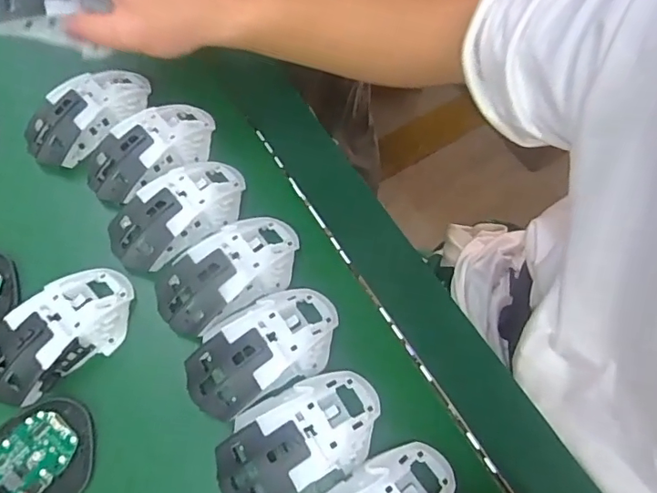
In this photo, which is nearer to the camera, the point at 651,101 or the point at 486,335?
the point at 651,101

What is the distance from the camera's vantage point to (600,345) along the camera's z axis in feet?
1.178

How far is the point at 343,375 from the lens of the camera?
1.201 feet

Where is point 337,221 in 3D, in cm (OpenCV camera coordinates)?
(0.8, -2.1, 43.4)

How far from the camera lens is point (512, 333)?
46.6 centimetres

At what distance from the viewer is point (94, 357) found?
382 mm

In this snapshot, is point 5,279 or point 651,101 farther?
point 5,279

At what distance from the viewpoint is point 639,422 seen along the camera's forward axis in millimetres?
327

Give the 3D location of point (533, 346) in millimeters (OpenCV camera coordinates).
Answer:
(161, 79, 399)

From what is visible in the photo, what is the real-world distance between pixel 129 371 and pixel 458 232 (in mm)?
349

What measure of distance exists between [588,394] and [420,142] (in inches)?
39.27

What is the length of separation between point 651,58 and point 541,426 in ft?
0.819

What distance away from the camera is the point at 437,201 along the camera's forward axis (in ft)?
4.039

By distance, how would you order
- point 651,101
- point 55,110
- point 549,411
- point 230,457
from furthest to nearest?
point 55,110
point 549,411
point 230,457
point 651,101

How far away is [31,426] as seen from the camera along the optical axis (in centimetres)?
35.8

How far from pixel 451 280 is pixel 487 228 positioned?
130 mm

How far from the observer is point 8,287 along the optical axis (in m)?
0.408

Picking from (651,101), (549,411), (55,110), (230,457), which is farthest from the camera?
(55,110)

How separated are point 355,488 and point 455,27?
0.347 meters

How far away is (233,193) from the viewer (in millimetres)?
428

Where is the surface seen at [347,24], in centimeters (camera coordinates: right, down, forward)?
(1.5, -17.5, 40.3)

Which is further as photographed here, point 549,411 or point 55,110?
point 55,110

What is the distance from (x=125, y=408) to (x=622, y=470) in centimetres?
34.2
